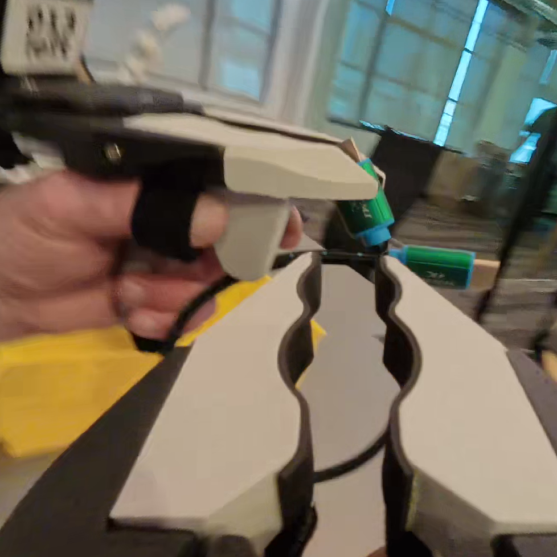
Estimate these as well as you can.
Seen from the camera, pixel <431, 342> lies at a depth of 3.6 inches.
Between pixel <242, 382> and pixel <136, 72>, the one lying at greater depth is pixel <136, 72>.
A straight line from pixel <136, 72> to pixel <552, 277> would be 158.7 inches long.
